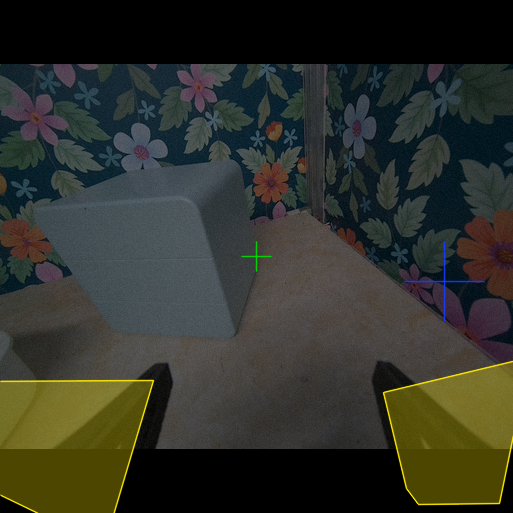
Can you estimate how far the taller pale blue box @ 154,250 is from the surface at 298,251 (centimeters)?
26.2 cm.

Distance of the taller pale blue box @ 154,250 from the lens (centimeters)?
20.2 cm.

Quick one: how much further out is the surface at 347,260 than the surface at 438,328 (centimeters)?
12.2 cm.

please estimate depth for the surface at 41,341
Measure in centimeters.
30.1 cm.

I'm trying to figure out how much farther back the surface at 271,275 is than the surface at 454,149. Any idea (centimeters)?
12.5 cm.

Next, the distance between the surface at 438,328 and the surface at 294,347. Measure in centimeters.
16.2 cm.

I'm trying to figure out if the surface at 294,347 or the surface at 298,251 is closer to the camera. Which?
The surface at 294,347.

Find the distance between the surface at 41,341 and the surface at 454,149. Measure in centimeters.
55.3 cm.

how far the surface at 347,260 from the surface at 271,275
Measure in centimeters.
13.0 cm.

